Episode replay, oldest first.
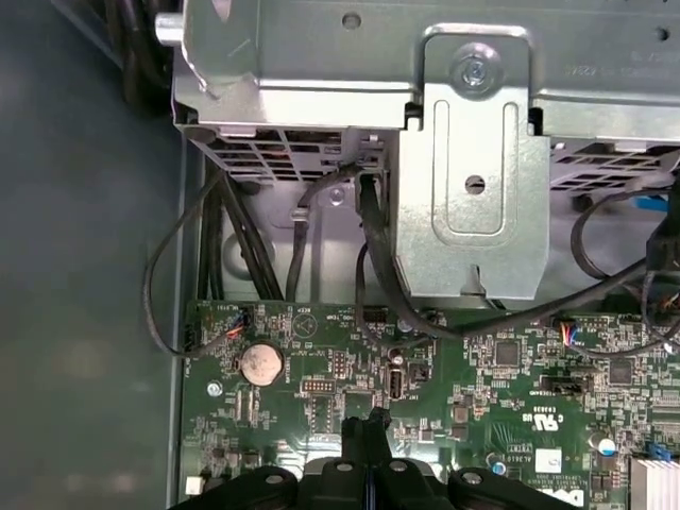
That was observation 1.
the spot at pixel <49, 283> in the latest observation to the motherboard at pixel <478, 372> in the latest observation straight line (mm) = 187
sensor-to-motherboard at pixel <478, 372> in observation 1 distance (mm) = 214
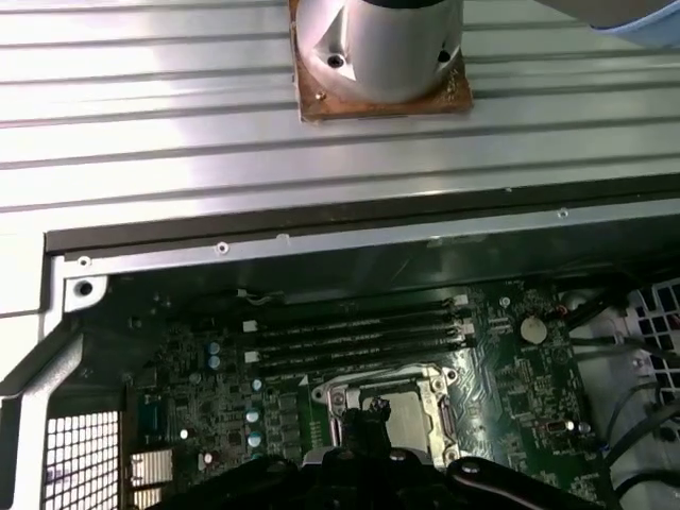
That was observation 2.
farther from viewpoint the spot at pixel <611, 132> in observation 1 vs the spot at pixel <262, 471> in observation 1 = spot at pixel <611, 132> in observation 1
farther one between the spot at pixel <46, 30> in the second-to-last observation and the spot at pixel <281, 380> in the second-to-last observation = spot at pixel <281, 380> in the second-to-last observation
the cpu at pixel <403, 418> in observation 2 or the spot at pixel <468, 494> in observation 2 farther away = cpu at pixel <403, 418> in observation 2
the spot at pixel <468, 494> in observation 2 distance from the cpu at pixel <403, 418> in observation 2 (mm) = 186
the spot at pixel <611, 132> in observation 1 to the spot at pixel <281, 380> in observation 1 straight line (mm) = 175
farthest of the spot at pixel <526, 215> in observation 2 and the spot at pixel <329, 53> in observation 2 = spot at pixel <329, 53> in observation 2
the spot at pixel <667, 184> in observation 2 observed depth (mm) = 181
